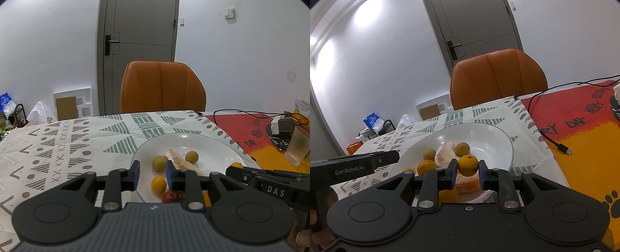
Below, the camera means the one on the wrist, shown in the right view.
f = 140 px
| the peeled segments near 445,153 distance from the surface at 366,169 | 14.9 cm |
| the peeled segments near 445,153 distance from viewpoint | 24.9 cm |
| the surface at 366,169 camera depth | 11.4 cm |
